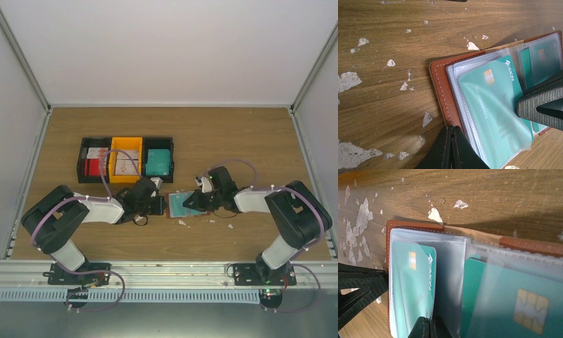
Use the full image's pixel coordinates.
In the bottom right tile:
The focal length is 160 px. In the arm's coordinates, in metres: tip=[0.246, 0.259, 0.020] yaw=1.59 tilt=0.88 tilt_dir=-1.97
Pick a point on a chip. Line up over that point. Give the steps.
Chip: pixel (521, 310)
Where the gripper would land: (444, 319)
Gap right in the picture ~ 0.046 m
Gap up in the picture ~ 0.020 m
Picture right, in the arm's axes = (cos(yaw), sin(yaw)) = (cos(1.59), sin(1.59)) = (-0.019, 1.000)
Picture up, in the arm's axes = (-sin(yaw), cos(yaw)) = (-1.000, -0.019)
Move = gap right * picture right + gap up * picture up = 0.046 * (-0.019, 1.000) + 0.020 * (-1.000, -0.019) = (-0.021, 0.046) m
New position = tip + move = (0.246, 0.259) + (-0.021, 0.046) = (0.225, 0.305) m
Distance to move = sqrt((-0.021)**2 + 0.046**2) = 0.051 m
Lined up already (within 0.02 m)? 0.051 >= 0.02, so no
